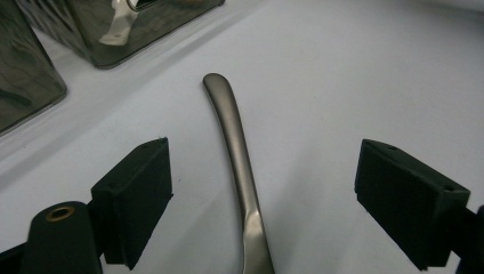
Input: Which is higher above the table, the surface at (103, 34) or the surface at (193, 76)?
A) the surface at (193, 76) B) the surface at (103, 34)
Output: B)
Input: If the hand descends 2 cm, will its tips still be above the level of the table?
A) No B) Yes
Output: B)
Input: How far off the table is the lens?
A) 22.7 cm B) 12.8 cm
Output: B)
